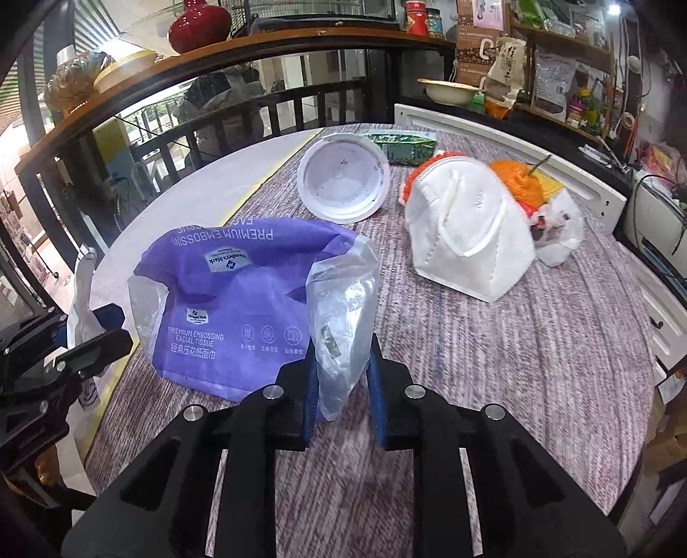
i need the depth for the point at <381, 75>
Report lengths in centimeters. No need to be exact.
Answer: 110 centimeters
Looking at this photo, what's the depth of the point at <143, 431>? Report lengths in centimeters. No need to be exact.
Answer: 13 centimeters
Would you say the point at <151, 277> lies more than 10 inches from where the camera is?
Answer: No
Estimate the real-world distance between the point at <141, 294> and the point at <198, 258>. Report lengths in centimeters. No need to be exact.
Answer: 6 centimeters
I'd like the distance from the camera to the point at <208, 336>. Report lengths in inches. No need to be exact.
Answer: 6 inches
